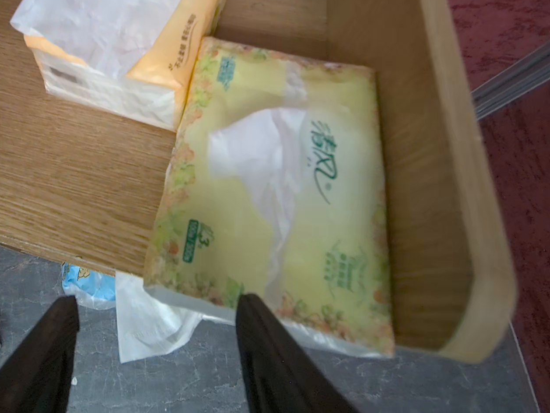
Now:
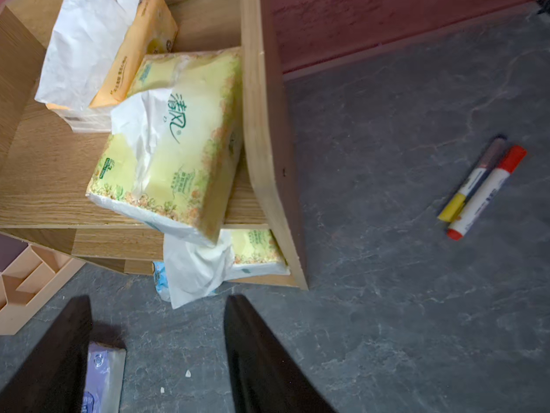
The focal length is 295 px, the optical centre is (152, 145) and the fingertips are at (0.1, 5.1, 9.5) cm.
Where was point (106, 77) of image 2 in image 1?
[159, 37]
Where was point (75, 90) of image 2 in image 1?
[98, 35]
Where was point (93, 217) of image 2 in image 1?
[56, 239]
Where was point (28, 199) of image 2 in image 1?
out of view
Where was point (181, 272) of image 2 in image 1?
[137, 311]
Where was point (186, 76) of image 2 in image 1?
[316, 95]
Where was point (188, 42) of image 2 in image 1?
[234, 28]
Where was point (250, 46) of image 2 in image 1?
[458, 121]
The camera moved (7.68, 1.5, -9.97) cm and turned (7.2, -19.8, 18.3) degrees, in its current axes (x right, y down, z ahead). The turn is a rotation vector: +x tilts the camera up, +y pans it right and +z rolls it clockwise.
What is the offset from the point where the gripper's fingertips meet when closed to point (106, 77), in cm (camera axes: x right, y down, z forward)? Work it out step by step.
Same point in image 1: (159, 37)
Lens distortion: small
Without the rotation = (159, 37) rotated by (-7.2, 19.8, -18.3) degrees = (232, 60)
Parallax in x = 232 - 106 = 126 px
Pixels from centre = 232 - 152 = 80 px
Depth = (focal length * move right - pixels from centre * move ahead) / parallax = (295 * 7.68 - 80 * (-9.97)) / 126 = (2265.6 - (-797.6)) / 126 = 3063.2 / 126 = 24.3 cm
Right of the camera ~ -3.8 cm
Down from the camera ~ -5.2 cm
From the fingertips = (right, down, depth) - fingertips = (-3.8, -5.2, 24.3) - (0.1, 5.1, 9.5) = (-3.9, -10.3, 14.8) cm
Is that point where the fingertips would close? no
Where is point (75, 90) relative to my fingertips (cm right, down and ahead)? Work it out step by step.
Same point in image 1: (98, 35)
Lens distortion: small
Without the rotation = (98, 35) rotated by (-7.2, 19.8, -18.3) degrees = (175, 82)
Parallax in x = 175 - 75 = 100 px
Pixels from centre = 175 - 152 = 23 px
Depth = (focal length * move right - pixels from centre * move ahead) / parallax = (295 * 7.68 - 23 * (-9.97)) / 100 = (2265.6 - (-229.31)) / 100 = 2494.91 / 100 = 24.9 cm
Right of the camera ~ -6.6 cm
Down from the camera ~ -4.4 cm
From the fingertips = (right, down, depth) - fingertips = (-6.6, -4.4, 24.9) - (0.1, 5.1, 9.5) = (-6.7, -9.5, 15.4) cm
Is that point where the fingertips would close? no
